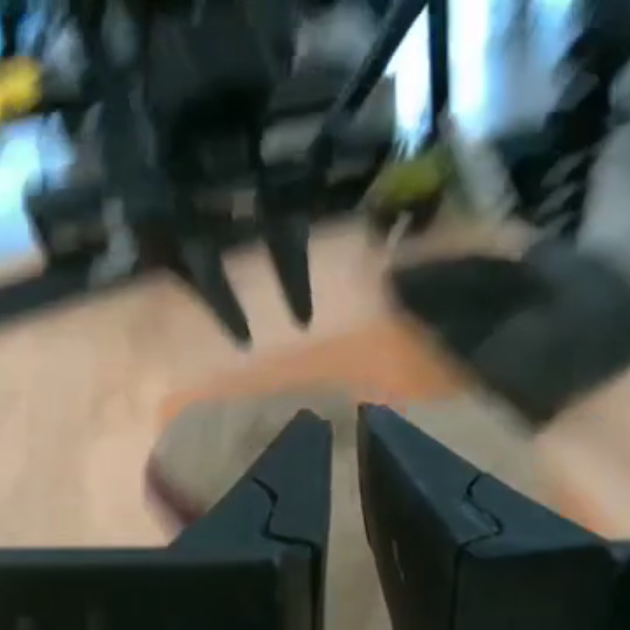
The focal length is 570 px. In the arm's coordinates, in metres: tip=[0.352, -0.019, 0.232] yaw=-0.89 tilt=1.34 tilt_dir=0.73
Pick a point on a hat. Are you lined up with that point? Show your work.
Hat: at (244, 445)
Going straight down, the gripper lands: below the picture
Gap right in the picture ≈ -0.058 m
Gap up in the picture ≈ 0.133 m
Picture right, in the arm's axes = (cos(yaw), sin(yaw)) = (cos(-0.89), sin(-0.89)) = (0.629, -0.777)
Picture up, in the arm's axes = (-sin(yaw), cos(yaw)) = (0.777, 0.629)
Move = gap right × picture right + gap up × picture up = -0.058 × (0.629, -0.777) + 0.133 × (0.777, 0.629) = (0.067, 0.129) m
Target = tip + move = (0.352, -0.019) + (0.067, 0.129) = (0.419, 0.110) m
Length of the move = √(0.067² + 0.129²) = 0.145 m
Lined up (within 0.02 m)? 0.145 ≥ 0.02, so no
